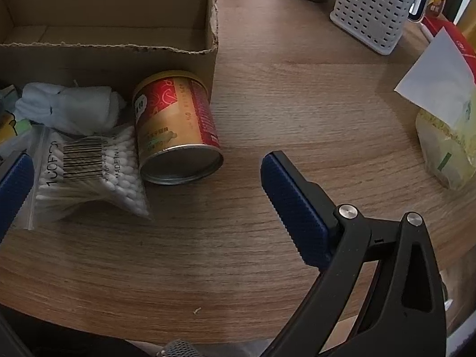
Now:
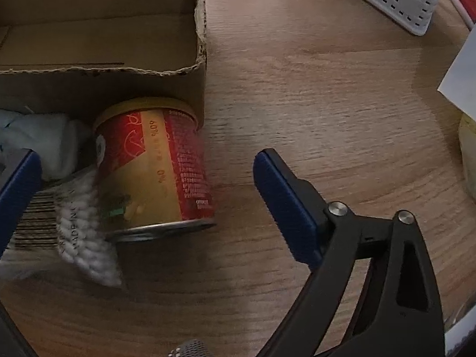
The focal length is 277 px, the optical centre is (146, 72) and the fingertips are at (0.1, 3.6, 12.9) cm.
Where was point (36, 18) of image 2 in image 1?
[72, 22]
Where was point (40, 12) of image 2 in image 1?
[77, 17]
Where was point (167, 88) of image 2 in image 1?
[190, 67]
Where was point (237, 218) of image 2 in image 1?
[235, 172]
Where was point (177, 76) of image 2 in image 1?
[199, 55]
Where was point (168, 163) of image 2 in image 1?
[192, 109]
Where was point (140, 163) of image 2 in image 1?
[173, 108]
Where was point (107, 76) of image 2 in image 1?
[152, 52]
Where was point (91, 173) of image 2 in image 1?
[129, 128]
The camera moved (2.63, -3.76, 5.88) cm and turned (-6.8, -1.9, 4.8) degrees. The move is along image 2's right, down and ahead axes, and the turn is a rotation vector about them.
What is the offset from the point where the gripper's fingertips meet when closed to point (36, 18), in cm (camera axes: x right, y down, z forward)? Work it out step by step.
Same point in image 1: (72, 22)
Lens distortion: too large to triangulate
Depth ≈ 26.2 cm
Right of the camera ≈ -11.3 cm
Down from the camera ≈ -5.5 cm
Offset = (right, down, depth) - fingertips = (-11.3, -5.5, 26.2) - (0.1, 3.6, 12.9) = (-11.4, -9.1, 13.3) cm
Between the fingers? no
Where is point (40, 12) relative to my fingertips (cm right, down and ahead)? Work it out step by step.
Same point in image 1: (77, 17)
Lens distortion: too large to triangulate
Depth ≈ 25.7 cm
Right of the camera ≈ -10.6 cm
Down from the camera ≈ -5.9 cm
Offset = (right, down, depth) - fingertips = (-10.6, -5.9, 25.7) - (0.1, 3.6, 12.9) = (-10.7, -9.5, 12.8) cm
Between the fingers? no
